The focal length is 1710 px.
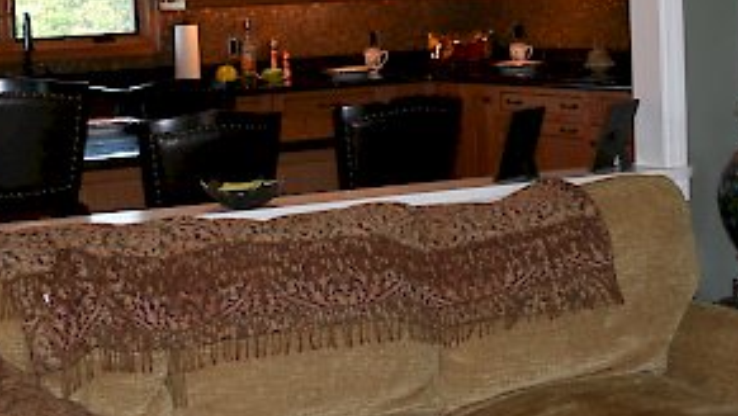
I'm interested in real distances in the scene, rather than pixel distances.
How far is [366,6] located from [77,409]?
6.51m

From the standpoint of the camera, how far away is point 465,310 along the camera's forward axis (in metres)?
4.16

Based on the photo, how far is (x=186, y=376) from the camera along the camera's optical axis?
151 inches

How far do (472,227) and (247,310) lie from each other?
2.18ft

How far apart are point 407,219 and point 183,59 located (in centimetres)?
486

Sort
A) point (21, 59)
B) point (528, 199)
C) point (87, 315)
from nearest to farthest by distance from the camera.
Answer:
point (87, 315), point (528, 199), point (21, 59)

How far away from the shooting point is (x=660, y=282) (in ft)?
14.6

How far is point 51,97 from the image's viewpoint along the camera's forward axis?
16.9ft

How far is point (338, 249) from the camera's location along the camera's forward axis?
13.4ft

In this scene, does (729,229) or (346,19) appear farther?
(346,19)

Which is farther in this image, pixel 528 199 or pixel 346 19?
pixel 346 19

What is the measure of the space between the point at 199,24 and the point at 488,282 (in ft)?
17.2

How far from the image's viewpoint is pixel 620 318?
438 cm

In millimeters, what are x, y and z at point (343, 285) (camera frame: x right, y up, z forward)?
(-60, -180, 4026)

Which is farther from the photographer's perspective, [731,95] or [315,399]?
[731,95]

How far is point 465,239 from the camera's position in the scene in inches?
166

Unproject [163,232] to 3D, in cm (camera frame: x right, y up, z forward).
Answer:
(-47, -6, 393)

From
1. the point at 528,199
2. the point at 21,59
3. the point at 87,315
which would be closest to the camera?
the point at 87,315

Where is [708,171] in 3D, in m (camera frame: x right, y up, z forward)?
(0.99, 0.11, 5.04)

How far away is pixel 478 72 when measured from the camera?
9031 mm

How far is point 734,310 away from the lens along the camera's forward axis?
4.42 metres

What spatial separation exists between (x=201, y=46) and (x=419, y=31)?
1.37 m

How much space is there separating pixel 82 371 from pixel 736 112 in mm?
2281
